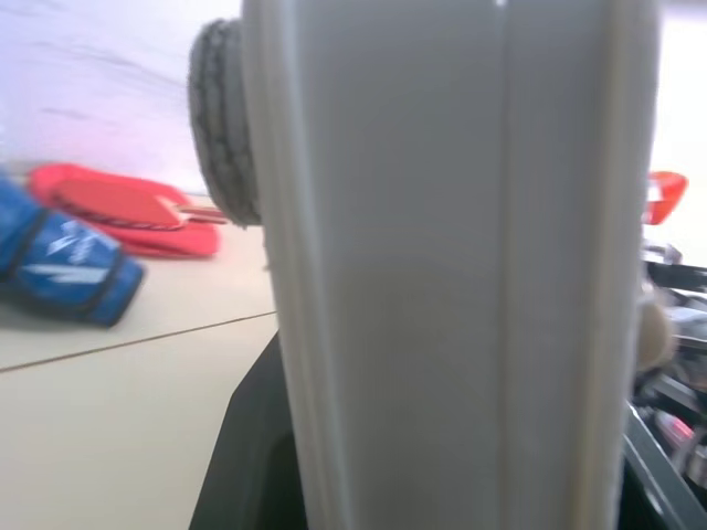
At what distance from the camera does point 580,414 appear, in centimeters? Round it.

approx. 6 centimeters

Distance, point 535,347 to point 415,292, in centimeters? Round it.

approx. 2 centimeters

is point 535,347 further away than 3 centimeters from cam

yes

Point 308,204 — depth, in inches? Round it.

approx. 2 inches

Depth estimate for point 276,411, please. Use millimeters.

approx. 66 millimeters

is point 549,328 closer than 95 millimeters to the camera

yes

